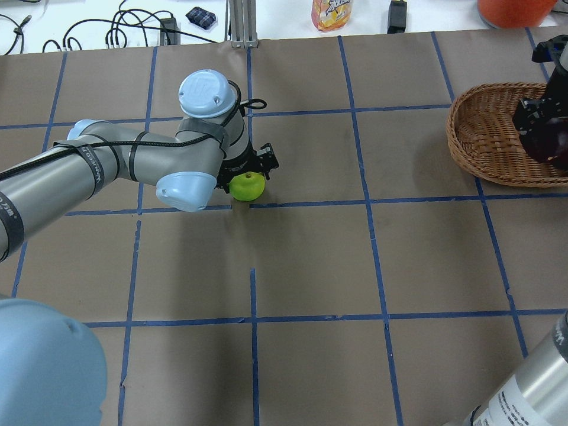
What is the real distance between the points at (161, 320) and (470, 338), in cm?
57.3
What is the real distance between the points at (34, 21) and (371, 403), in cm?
138.5
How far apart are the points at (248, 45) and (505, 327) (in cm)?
84.1
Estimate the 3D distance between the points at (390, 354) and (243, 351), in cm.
26.7
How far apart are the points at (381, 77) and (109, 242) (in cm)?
74.4
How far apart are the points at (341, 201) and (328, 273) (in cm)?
15.9
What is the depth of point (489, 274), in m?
0.80
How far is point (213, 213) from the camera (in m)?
0.88
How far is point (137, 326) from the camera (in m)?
0.80
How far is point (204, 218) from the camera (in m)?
0.88
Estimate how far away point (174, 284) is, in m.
0.83
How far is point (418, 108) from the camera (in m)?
0.96
